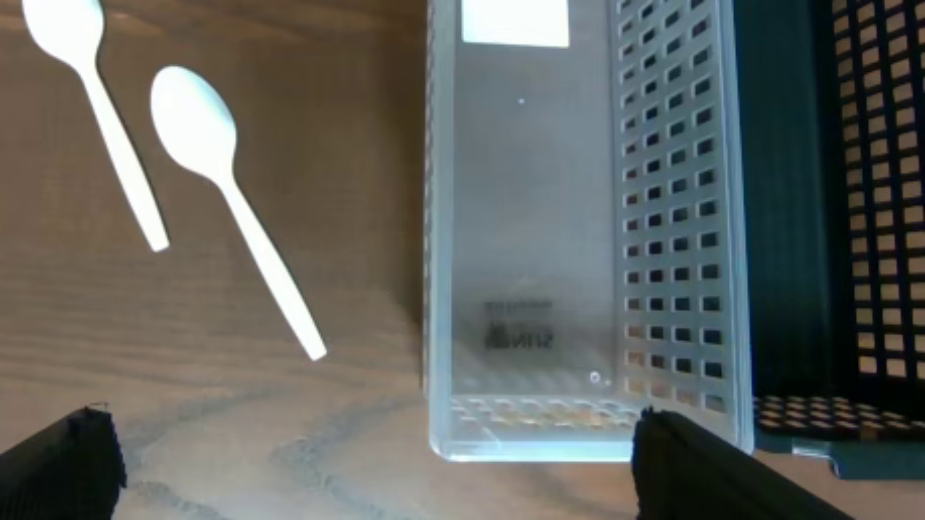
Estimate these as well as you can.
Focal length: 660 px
Is the white spoon at [188, 105] at a distance of less than 0.2m from the tips of the gripper fingers? Format: JSON
Answer:
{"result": false}
Estimate the left/right move needed to align the gripper with the black basket at [873, 194]. Report lengths in m. Roughly is fine. Format: JSON Count right as positive.
Answer:
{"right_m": 0.26}
Ignoring left-right and up-down, how far ahead of the fingers along the approach axis is the black basket at [873, 194] (m)? Roughly is fine. Format: JSON
Answer:
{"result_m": 0.24}
